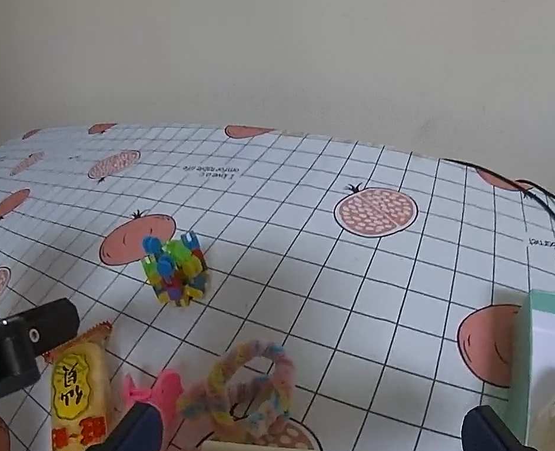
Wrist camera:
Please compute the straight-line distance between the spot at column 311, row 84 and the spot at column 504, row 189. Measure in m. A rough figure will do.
0.26 m.
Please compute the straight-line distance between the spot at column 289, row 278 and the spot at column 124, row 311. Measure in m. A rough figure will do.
0.12 m.
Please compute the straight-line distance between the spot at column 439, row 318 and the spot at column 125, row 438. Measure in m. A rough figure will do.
0.19 m.
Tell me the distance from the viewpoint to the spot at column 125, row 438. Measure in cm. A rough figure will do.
8 cm.
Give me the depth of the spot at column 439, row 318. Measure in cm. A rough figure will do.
20 cm.
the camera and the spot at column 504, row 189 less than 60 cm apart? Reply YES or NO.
YES.
